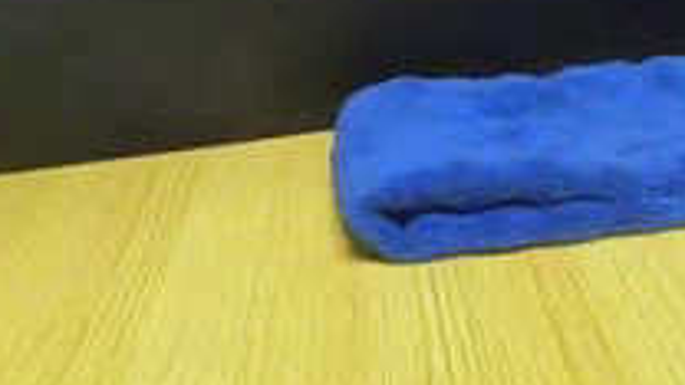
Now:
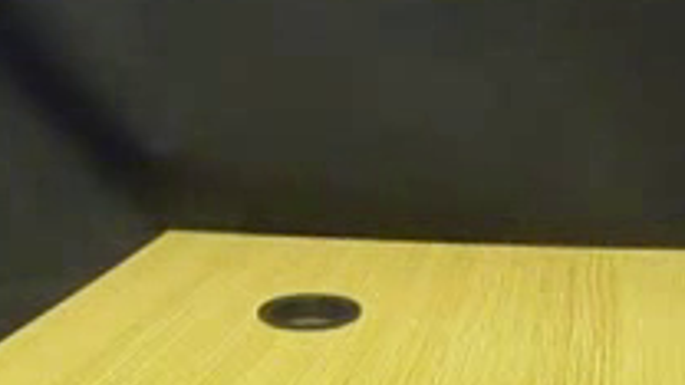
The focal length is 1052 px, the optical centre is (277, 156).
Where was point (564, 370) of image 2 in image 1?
[95, 309]
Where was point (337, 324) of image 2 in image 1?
out of view
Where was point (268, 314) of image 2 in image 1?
out of view
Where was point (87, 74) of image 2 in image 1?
out of view
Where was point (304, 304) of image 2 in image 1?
out of view
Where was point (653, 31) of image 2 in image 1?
out of view
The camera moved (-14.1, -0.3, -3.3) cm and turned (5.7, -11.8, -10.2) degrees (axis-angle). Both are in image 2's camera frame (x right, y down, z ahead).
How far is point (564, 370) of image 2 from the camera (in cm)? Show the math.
Same point in image 1: (95, 309)
Lens distortion: too large to triangulate
Estimated depth ≈ 48.7 cm
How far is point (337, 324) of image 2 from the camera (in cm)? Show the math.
Same point in image 1: out of view, so can't triangulate
Estimated depth ≈ 56.6 cm
